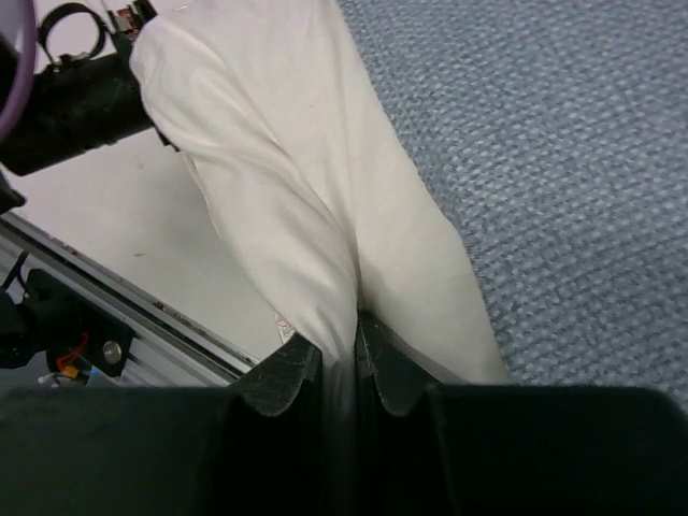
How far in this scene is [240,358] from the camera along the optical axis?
456 millimetres

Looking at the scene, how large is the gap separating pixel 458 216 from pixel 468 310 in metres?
0.031

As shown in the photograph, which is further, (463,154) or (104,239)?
(104,239)

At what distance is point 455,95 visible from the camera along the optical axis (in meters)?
0.144

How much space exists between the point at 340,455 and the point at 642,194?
0.389 ft

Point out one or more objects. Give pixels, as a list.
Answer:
- white pillow (269,183)

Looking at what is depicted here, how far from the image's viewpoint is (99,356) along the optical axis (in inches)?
20.61

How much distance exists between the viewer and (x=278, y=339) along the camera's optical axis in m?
0.436

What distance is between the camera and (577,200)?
134 mm

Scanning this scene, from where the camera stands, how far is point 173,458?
0.030 m

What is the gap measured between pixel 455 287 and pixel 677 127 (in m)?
0.084

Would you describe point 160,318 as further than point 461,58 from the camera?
Yes

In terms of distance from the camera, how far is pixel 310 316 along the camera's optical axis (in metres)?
0.117

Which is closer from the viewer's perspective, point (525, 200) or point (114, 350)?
point (525, 200)

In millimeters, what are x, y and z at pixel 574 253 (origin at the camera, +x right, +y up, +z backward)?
(72, 1, -131)

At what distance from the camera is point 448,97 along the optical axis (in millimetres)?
144

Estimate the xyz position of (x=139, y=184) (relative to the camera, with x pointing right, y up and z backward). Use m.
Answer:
(-0.241, 0.086, -0.501)

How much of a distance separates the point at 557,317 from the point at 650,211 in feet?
0.143
